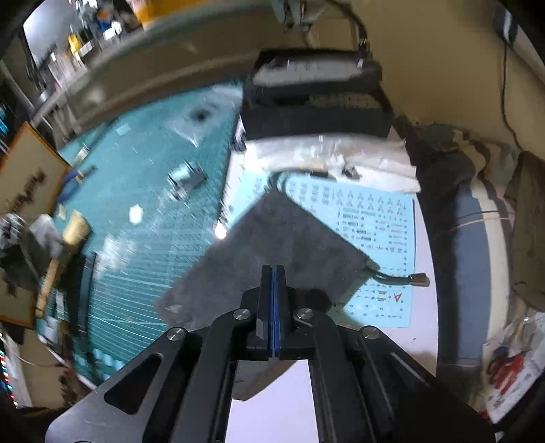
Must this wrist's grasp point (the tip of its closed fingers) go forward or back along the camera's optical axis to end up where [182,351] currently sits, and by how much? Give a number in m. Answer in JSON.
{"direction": "back", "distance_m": 0.076}

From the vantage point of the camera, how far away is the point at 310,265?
14.8cm

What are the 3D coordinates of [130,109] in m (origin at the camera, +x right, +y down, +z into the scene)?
(-0.286, -0.224, 0.315)

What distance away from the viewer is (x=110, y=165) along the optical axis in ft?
0.799

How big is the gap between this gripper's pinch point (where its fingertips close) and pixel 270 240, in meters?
0.038

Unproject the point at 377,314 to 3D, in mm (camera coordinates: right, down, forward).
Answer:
(79, 70, 129)

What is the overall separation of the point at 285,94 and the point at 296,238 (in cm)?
12.1

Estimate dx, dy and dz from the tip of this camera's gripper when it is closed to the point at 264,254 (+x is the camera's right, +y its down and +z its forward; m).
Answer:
(-0.006, -0.010, 0.028)

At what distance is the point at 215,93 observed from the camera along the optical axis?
0.880ft

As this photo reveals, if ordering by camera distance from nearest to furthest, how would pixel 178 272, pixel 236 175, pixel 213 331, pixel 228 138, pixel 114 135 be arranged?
1. pixel 213 331
2. pixel 178 272
3. pixel 236 175
4. pixel 228 138
5. pixel 114 135

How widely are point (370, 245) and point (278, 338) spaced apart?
115 millimetres

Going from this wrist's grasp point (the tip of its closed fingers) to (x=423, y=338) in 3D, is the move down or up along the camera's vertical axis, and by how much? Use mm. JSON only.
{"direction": "down", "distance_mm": 57}

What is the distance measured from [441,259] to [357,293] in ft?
1.080

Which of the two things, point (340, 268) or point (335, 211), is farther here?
point (335, 211)

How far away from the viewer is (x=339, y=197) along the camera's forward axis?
0.170 m

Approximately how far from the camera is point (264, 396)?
0.372 feet

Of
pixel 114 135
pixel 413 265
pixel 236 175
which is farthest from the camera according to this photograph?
pixel 114 135

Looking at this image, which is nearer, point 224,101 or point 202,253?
point 202,253

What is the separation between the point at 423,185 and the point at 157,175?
50.6 cm

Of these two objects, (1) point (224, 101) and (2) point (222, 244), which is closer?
(2) point (222, 244)

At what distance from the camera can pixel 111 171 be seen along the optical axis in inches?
9.32

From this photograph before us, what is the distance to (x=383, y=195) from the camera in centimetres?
16.6

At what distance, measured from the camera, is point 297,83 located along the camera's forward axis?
0.152 m

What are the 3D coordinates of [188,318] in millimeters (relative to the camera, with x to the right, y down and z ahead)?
(-65, 77, 143)

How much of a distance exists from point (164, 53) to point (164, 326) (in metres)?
0.432

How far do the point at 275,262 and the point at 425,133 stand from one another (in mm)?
551

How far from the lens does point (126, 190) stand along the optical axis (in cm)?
21.3
